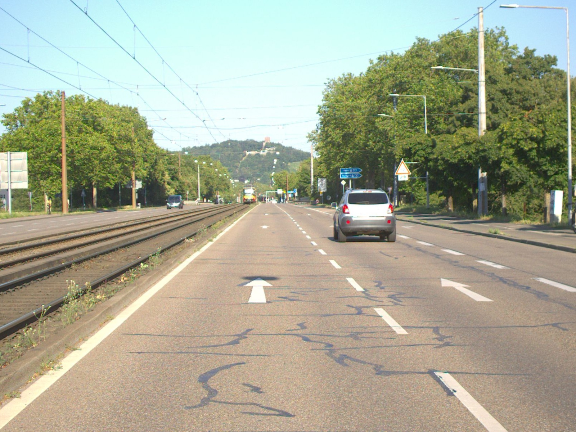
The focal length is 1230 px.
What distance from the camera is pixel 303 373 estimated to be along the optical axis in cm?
1042

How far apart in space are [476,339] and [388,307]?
3.43 meters

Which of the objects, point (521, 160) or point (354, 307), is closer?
point (354, 307)

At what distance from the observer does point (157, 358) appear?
37.5 feet

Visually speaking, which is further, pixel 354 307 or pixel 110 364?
pixel 354 307

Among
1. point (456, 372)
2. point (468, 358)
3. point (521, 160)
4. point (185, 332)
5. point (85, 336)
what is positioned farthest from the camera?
point (521, 160)

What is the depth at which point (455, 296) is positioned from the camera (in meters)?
17.9

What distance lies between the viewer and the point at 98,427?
7906 mm

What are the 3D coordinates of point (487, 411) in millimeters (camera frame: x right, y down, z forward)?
(1378, 1346, 8545)

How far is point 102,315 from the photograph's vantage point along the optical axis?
13.9 m

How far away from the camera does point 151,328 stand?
13.8 meters

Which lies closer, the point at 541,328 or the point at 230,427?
the point at 230,427

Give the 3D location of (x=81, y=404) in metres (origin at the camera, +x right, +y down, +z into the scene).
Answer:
(-1.47, 1.33, 8.80)

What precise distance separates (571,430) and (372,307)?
331 inches

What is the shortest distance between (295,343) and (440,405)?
3768mm

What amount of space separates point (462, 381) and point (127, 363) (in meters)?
2.98

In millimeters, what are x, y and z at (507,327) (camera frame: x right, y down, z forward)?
(2496, 1253, 14034)

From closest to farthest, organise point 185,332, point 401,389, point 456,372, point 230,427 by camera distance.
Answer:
point 230,427 < point 401,389 < point 456,372 < point 185,332

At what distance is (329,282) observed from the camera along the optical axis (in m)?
20.7

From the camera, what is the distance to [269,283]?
2017 cm

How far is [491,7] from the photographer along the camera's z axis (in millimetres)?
67371

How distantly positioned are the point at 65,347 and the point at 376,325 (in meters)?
4.25

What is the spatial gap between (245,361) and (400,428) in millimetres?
3214
